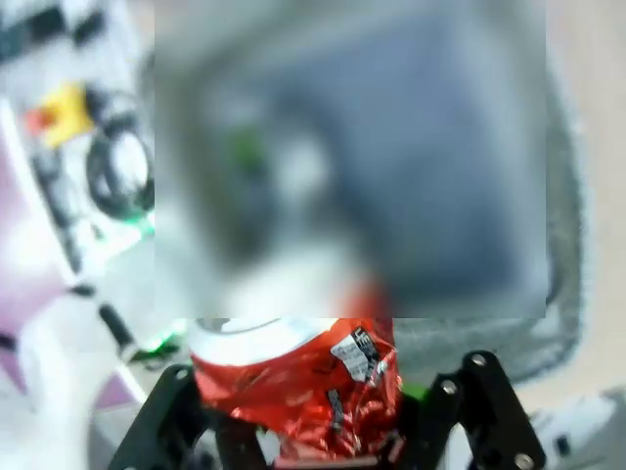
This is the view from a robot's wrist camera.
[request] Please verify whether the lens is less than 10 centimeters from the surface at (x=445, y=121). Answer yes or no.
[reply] no
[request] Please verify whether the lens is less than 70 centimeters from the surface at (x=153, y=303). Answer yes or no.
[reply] yes
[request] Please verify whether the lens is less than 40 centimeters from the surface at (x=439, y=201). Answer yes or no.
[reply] yes
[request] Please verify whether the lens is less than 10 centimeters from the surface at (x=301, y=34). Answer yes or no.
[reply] no
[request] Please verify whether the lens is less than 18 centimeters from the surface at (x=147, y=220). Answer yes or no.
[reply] no
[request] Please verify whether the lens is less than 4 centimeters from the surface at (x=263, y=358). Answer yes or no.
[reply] no
